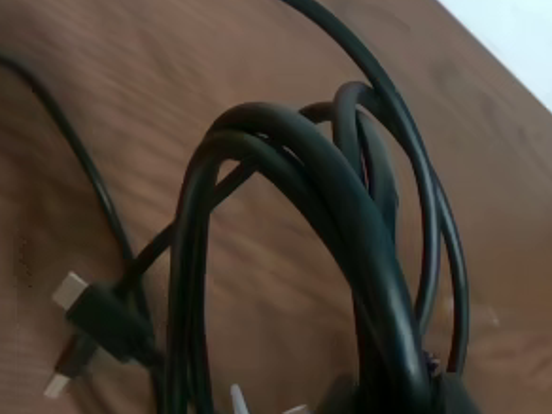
What's the distance to point column 112, row 224 from the camera position? (in millimetres) 307
What is the distance between the camera and point column 341, row 307? (in millimetres) 398
Is point column 10, row 322 less than 400 mm from the camera? Return a boolean. true
I'd like the distance from the camera to point column 488, row 242. (in millimetres) 551
What's the range from the camera to point column 65, row 188? (in millimetres) 298
Tell me the distance between the camera and point column 135, row 396. (in millimetres) 296
what is distance of point column 467, row 4 to the camera
(in millimetres) 601
